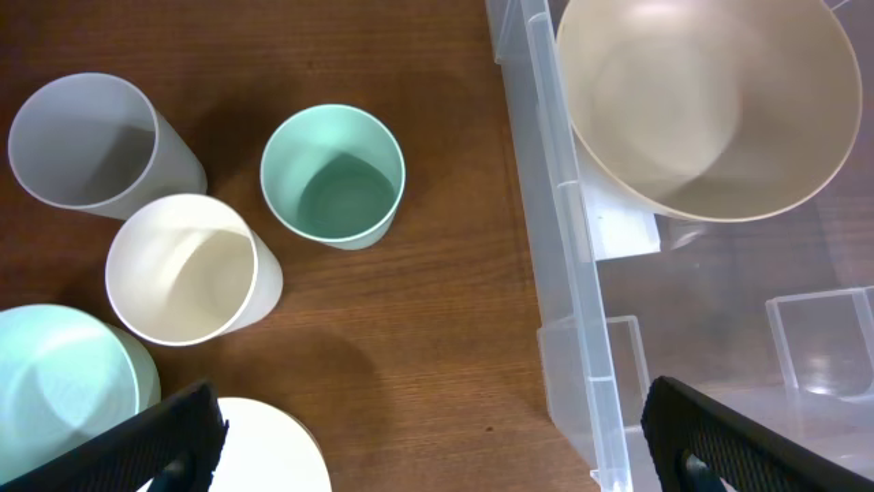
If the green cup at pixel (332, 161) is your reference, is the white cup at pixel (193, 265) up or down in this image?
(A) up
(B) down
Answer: (B)
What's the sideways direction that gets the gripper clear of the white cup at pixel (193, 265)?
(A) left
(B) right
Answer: (B)
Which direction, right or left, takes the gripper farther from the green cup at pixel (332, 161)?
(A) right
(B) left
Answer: (A)
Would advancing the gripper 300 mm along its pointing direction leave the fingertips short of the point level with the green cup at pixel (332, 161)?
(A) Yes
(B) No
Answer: (B)
